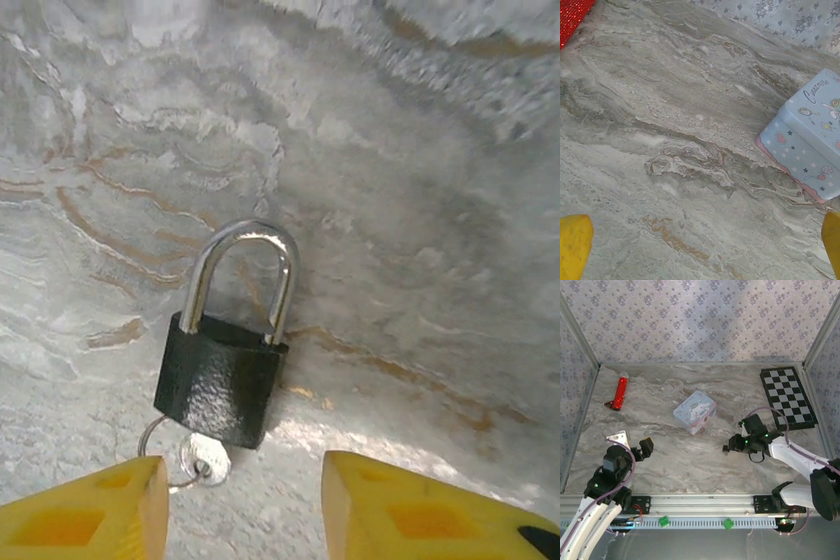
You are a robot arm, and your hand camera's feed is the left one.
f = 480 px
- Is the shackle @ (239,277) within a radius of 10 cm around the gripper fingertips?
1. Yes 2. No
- 1
